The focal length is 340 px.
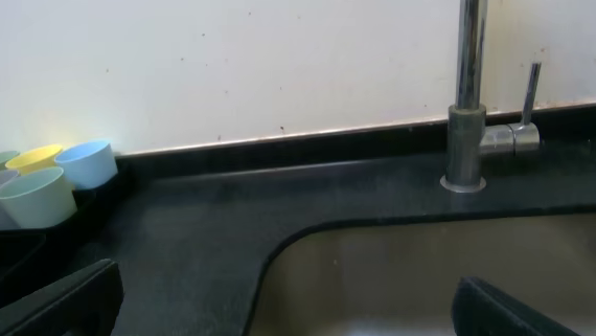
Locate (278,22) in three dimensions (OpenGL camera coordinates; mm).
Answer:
(-26, 191, -447)

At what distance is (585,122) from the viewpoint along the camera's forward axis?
1.490ft

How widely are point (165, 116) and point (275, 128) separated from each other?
0.558 feet

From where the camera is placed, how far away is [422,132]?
1.550ft

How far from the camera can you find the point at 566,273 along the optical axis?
0.373 m

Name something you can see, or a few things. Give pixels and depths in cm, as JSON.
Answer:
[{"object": "tall metal faucet", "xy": [466, 101], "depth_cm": 36.5}, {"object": "plain white wall", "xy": [215, 48], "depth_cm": 46.8}]

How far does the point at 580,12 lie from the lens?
16.54 inches

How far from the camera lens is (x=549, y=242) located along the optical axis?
364mm

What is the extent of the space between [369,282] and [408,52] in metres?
0.293

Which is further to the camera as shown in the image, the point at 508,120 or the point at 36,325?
the point at 508,120

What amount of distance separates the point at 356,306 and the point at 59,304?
1.286 ft

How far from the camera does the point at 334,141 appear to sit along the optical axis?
49.2cm

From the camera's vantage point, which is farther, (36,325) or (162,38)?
(162,38)

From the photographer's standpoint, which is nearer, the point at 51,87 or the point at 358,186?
the point at 358,186

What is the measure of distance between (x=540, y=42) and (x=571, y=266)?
27.1 centimetres

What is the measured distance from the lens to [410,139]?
0.478m

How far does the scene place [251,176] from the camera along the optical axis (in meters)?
0.513

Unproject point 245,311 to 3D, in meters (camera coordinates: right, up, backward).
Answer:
(-0.046, -0.125, -0.297)
